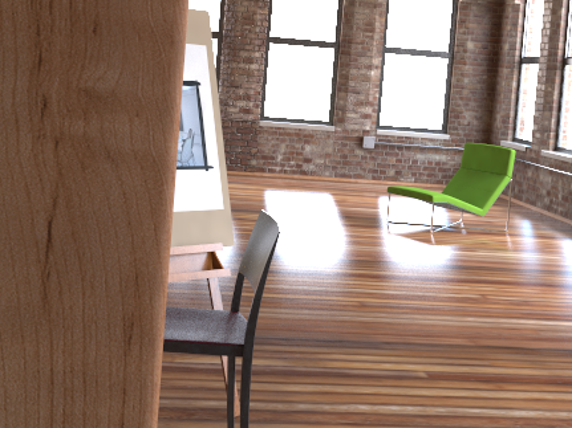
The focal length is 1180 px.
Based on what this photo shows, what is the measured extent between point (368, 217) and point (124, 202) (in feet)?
34.1

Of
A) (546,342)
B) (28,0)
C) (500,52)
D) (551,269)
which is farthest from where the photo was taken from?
(500,52)

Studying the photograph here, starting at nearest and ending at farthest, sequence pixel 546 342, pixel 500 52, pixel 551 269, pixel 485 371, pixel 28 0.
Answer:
pixel 28 0, pixel 485 371, pixel 546 342, pixel 551 269, pixel 500 52

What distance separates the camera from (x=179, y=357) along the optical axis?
547 centimetres

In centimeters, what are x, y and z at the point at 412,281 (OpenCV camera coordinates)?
(85, 45, 792)

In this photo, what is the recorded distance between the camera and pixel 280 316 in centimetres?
652

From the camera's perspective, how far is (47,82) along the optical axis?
874 millimetres

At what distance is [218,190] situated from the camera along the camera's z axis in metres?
4.65

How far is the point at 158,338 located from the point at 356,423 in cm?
382

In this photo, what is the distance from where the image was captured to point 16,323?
2.94ft

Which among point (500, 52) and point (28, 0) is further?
point (500, 52)

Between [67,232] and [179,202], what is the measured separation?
3611mm

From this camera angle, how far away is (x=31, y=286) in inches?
35.2

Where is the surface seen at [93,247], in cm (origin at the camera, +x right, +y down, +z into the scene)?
(-14, 2, 90)

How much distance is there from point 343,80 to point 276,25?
3.53 feet

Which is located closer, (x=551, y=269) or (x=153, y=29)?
(x=153, y=29)

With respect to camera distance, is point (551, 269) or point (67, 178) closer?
point (67, 178)

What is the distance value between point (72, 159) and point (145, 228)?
0.25 ft

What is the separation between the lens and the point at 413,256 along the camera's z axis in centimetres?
904

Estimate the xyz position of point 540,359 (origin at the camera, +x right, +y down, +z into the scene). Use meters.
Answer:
(1.29, 0.74, 5.93)

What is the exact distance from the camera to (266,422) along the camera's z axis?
15.0ft

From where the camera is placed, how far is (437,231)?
10614 millimetres

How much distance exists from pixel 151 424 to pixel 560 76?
41.1 feet
